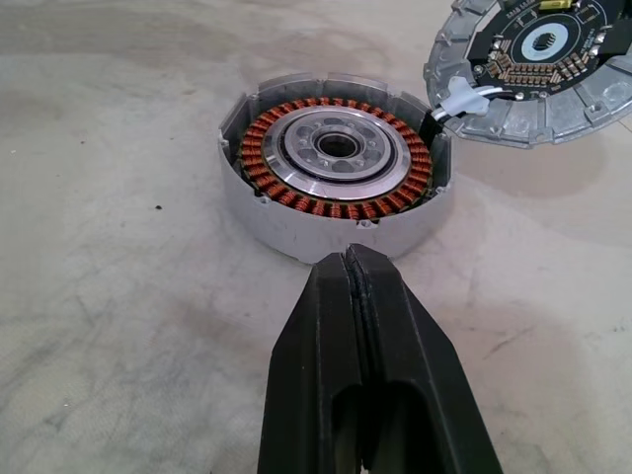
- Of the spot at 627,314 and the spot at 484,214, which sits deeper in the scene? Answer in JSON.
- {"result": "spot at 484,214"}
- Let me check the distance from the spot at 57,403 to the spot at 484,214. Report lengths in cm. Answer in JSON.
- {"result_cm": 17.4}
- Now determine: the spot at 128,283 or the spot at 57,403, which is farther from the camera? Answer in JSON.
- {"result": "spot at 128,283"}
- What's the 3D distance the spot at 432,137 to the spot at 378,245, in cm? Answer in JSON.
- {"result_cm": 6.2}
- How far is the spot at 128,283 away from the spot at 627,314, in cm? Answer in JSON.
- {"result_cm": 18.2}
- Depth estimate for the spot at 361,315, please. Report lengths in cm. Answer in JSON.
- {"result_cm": 7.2}
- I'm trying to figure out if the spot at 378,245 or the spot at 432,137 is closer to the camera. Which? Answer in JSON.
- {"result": "spot at 378,245"}
